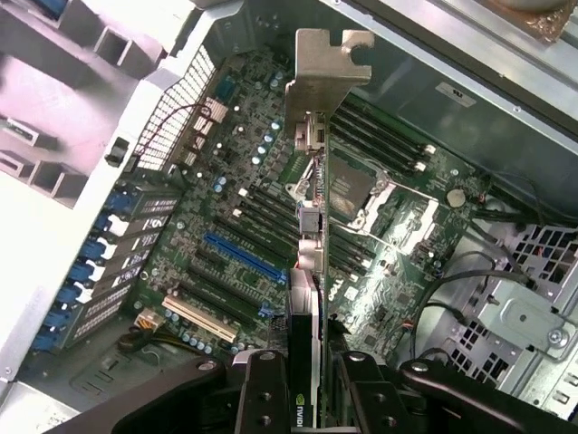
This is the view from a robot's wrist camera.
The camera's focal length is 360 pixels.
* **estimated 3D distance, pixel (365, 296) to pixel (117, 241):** 10.0 in
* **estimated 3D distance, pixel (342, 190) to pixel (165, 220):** 7.4 in
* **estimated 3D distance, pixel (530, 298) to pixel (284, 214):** 9.4 in
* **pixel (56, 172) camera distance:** 14.6 in
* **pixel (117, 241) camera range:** 11.0 in
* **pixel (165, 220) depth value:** 14.6 in
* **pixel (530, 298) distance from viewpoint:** 12.1 in
